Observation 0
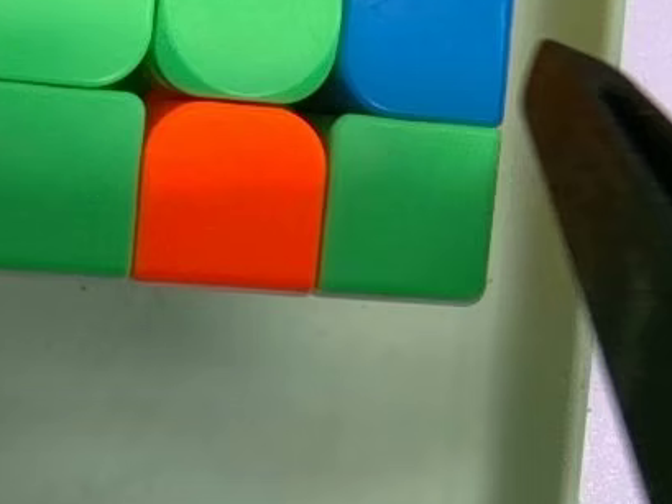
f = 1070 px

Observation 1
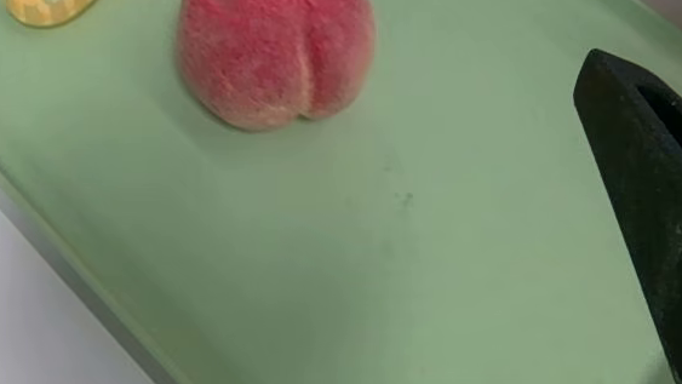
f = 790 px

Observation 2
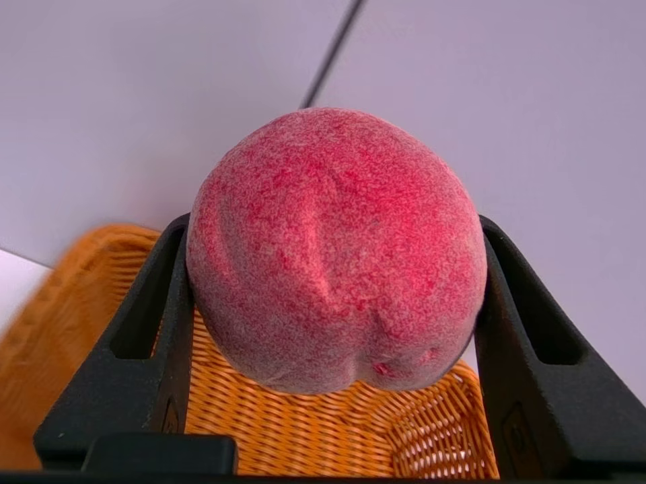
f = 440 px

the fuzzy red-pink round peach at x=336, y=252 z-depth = 82mm
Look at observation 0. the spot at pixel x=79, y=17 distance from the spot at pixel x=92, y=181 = 16mm
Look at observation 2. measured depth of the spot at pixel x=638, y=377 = 332mm
